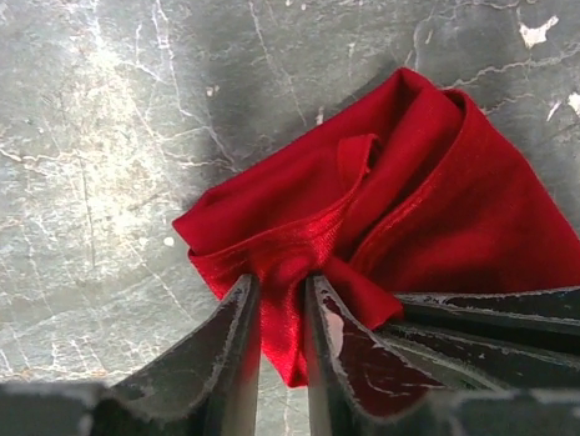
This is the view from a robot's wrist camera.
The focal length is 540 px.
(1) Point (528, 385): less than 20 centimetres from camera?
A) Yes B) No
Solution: A
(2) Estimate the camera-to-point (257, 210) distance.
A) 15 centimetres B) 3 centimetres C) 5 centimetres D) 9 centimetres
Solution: A
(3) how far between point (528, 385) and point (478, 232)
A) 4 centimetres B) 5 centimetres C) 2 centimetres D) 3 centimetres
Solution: B
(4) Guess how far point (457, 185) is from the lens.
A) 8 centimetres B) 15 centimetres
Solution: B
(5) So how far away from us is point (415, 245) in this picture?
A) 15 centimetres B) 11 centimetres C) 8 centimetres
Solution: A
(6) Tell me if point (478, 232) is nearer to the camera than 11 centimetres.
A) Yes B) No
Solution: B
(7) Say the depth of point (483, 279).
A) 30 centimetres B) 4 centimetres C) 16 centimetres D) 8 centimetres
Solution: C
